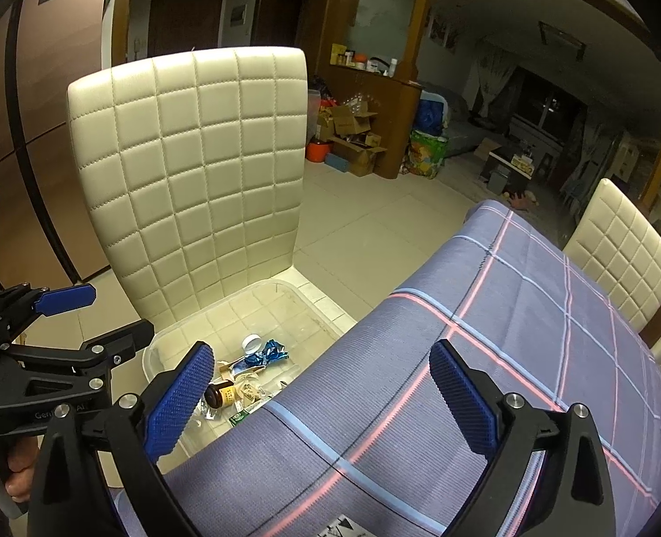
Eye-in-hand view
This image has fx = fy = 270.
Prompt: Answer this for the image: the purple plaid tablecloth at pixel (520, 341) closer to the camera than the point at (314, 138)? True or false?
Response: True.

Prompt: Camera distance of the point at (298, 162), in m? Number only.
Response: 0.473

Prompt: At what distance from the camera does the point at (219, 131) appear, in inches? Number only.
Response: 13.6

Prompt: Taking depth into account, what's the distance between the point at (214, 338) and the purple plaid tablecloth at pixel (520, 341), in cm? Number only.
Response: 51.9

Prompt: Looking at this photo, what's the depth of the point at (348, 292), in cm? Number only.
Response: 127.5

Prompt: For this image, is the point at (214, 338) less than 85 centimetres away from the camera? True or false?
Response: True.

